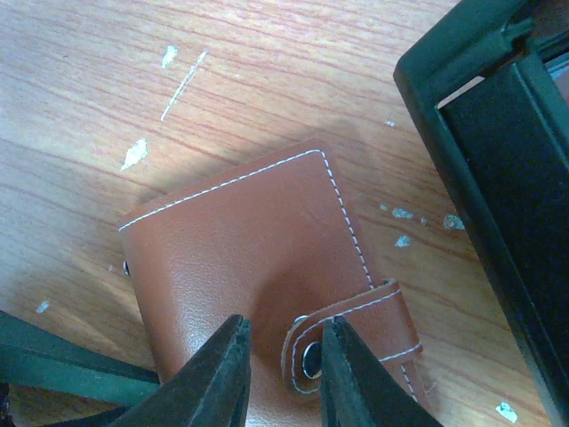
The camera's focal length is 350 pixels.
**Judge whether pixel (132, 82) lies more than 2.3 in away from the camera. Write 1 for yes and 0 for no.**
1

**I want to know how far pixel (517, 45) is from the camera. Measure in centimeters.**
6.5 cm.

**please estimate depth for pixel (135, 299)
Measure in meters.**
The camera is 0.129 m from pixel (135, 299).

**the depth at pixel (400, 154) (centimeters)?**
11.2 cm or so.

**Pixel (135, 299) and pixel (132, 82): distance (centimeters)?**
Estimated: 8.2 cm.

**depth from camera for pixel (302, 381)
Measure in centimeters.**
Looks like 11.3 cm.

